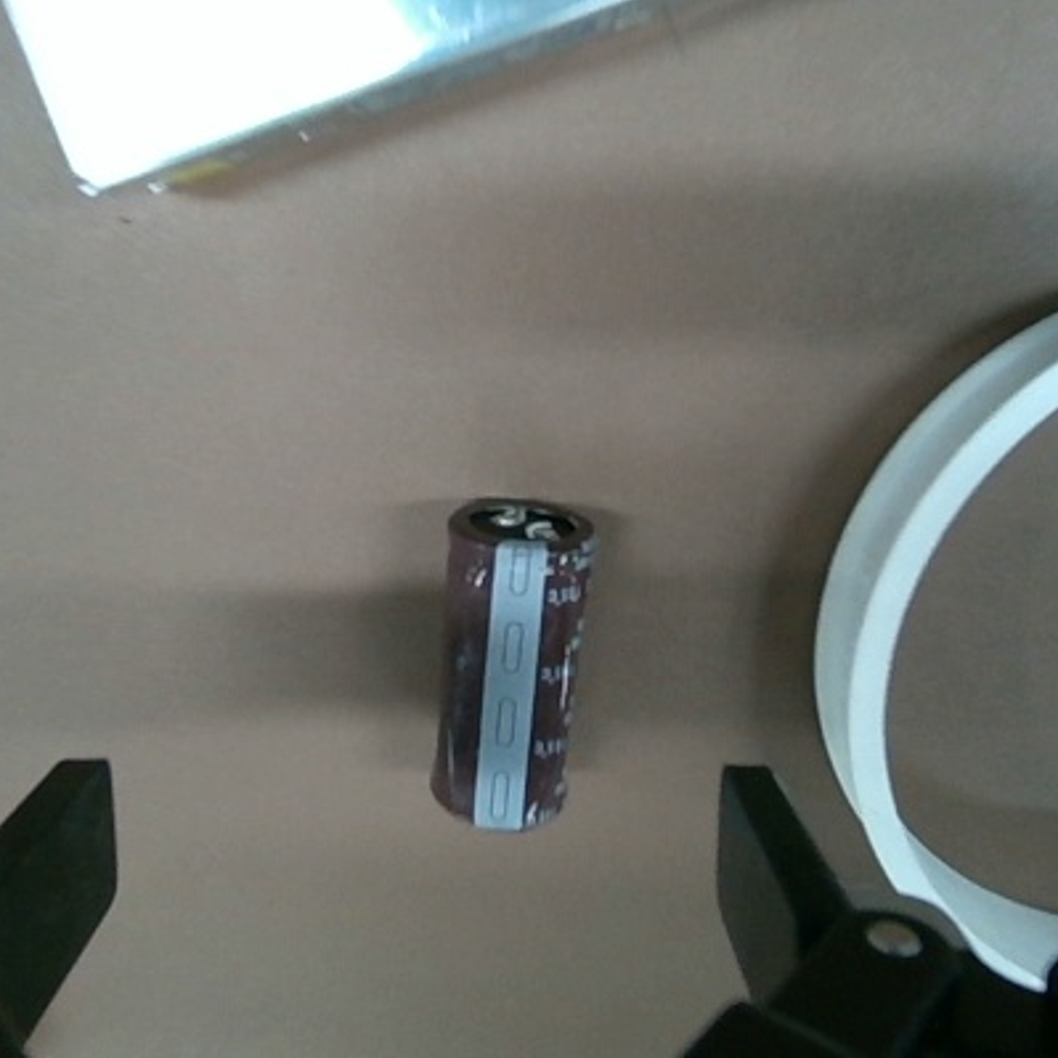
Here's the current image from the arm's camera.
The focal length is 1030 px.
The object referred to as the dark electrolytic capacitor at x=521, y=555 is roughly 2.6 inches long.
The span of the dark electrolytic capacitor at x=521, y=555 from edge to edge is 1.0 inches.
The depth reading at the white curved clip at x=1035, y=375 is 7.3 inches.
